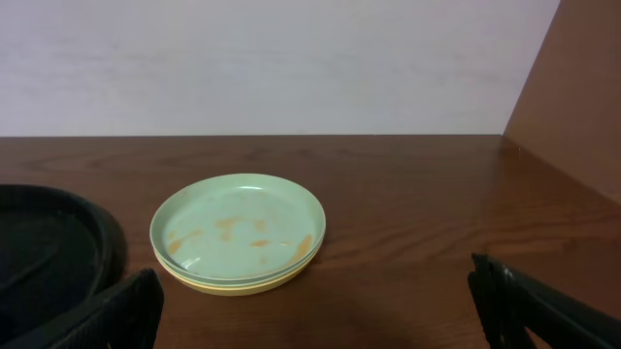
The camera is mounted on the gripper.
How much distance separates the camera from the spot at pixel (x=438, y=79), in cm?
61.1 cm.

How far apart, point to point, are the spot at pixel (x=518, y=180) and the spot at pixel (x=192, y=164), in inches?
21.0 in.

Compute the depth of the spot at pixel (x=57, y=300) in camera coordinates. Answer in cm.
27.2 cm.

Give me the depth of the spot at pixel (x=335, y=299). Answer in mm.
295 mm.

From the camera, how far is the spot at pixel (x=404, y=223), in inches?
15.8 in.

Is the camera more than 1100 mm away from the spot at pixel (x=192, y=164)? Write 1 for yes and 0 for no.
0

